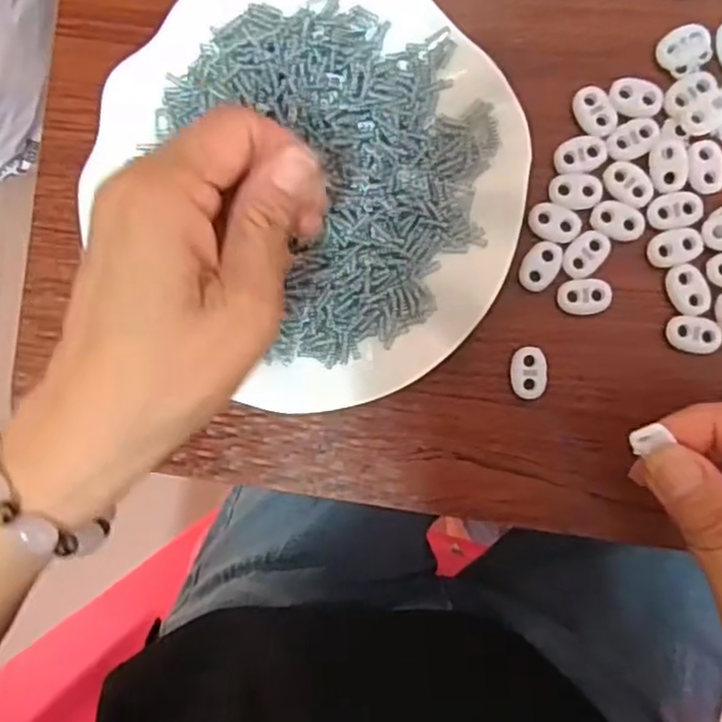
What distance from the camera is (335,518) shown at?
0.414 metres

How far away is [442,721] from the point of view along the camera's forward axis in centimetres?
39.9

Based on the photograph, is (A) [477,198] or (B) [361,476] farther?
(B) [361,476]

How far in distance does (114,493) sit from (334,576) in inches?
8.57

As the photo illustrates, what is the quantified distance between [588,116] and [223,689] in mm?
346

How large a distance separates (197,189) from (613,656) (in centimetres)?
36.0

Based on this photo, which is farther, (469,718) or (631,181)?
(469,718)

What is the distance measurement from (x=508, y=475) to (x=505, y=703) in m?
0.173

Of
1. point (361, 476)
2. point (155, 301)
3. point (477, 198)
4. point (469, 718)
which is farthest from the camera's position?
point (469, 718)

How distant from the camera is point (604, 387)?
0.306m

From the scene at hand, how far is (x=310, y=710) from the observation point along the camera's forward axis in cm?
39.4

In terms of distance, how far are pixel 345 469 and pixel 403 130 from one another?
154 mm

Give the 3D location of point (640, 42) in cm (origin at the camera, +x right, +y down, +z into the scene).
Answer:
(12.2, -13.9, 30.2)

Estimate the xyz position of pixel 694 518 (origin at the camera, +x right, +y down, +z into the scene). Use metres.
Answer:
(0.107, 0.050, 0.223)

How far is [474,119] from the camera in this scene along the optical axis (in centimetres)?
29.3

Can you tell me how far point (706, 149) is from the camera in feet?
0.967

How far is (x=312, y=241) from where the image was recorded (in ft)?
1.000

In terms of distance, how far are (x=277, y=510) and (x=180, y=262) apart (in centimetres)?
24.3

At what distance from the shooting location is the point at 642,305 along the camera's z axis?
0.303 metres

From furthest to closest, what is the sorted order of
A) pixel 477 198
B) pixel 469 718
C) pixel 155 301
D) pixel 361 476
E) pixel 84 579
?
1. pixel 84 579
2. pixel 469 718
3. pixel 361 476
4. pixel 477 198
5. pixel 155 301

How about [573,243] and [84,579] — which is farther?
[84,579]

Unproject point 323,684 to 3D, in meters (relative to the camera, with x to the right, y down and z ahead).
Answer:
(-0.021, 0.183, 0.400)

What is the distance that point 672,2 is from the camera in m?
0.300
